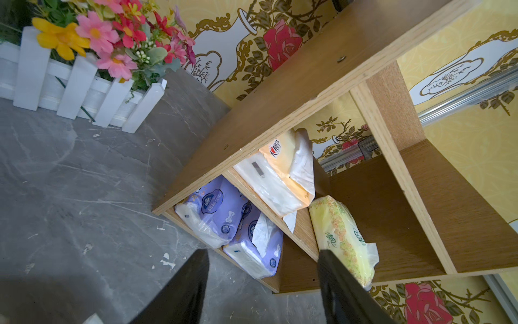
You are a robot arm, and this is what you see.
Input: Does the yellow tissue pack at (337,233) lie within pixel columns 0 to width / 2?
Output: no
Input: After spinning the image half a turn, is the yellow tissue pack at (337,233) on the right-hand side?
Output: no
